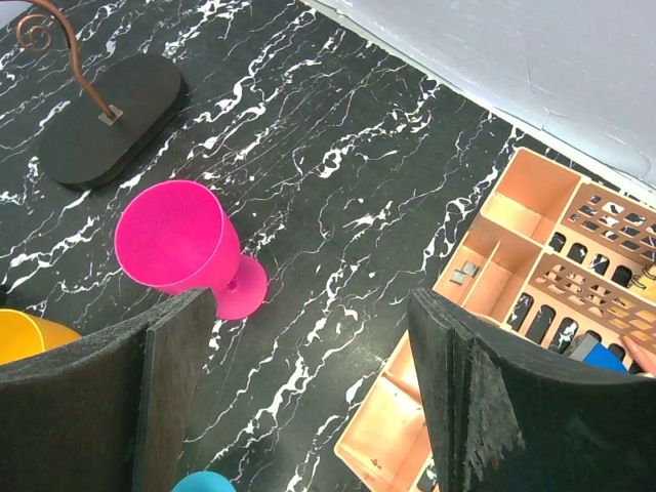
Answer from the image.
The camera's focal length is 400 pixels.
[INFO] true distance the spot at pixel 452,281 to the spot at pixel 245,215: 0.245m
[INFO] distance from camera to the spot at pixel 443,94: 0.512m
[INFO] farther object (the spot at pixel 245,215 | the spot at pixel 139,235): the spot at pixel 245,215
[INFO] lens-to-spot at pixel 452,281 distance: 0.415m
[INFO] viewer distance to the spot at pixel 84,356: 0.080m
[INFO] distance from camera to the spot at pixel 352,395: 0.401m
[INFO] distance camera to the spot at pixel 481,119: 0.495m
